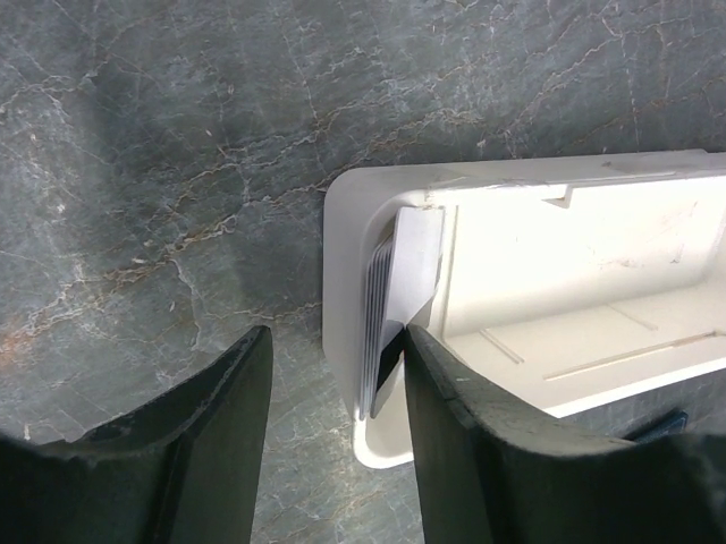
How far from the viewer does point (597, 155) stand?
0.235m

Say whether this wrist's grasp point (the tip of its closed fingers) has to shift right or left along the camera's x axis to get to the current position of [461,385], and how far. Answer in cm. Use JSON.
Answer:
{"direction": "right", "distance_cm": 2.7}

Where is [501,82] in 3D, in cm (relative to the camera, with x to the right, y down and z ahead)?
(5.6, -7.7, 20.2)

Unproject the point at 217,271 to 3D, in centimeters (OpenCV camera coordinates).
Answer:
(-5.5, 0.0, 18.2)

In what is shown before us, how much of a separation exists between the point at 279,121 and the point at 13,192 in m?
0.087

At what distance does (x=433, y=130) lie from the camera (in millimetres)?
197

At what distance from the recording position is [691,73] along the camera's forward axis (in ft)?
0.799

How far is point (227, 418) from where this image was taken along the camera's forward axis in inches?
3.40

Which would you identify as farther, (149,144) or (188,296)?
(188,296)

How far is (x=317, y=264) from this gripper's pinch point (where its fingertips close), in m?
0.055

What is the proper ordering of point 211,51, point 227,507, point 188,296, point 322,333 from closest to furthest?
point 227,507, point 211,51, point 188,296, point 322,333

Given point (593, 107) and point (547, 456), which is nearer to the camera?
point (547, 456)

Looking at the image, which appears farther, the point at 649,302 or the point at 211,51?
the point at 649,302

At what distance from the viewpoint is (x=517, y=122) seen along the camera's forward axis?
212 millimetres

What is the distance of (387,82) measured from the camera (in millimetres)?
182

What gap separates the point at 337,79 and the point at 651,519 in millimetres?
165

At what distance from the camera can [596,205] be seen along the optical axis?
24.4cm

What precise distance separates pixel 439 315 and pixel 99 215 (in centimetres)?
14.6

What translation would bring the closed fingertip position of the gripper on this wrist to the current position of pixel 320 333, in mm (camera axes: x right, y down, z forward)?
(-10, 8, 63)

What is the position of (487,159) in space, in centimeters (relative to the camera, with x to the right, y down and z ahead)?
(5.3, -4.9, 21.3)

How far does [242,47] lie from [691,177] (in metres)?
0.159

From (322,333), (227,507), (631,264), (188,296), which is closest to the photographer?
(227,507)

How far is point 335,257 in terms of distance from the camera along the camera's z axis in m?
0.174

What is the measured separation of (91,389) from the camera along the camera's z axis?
0.180m

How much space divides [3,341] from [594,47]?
258 millimetres

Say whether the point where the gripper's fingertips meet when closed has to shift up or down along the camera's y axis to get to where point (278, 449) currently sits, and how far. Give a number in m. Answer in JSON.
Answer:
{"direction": "down", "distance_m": 0.064}

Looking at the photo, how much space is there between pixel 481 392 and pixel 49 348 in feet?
0.500
